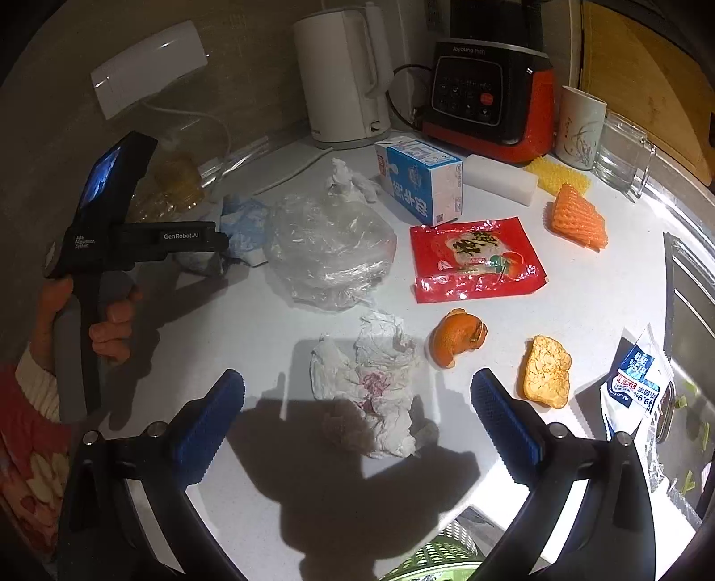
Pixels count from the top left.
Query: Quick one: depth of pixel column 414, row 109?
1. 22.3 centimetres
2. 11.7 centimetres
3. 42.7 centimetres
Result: 3
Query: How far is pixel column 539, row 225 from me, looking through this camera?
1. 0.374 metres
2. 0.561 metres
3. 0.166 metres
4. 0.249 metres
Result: 4
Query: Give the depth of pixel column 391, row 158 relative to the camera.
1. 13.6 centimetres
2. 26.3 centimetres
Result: 2
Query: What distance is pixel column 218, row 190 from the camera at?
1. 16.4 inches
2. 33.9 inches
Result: 1
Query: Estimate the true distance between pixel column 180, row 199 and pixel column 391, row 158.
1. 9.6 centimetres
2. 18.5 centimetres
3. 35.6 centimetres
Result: 3
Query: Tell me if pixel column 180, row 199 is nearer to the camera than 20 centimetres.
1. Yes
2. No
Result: 2
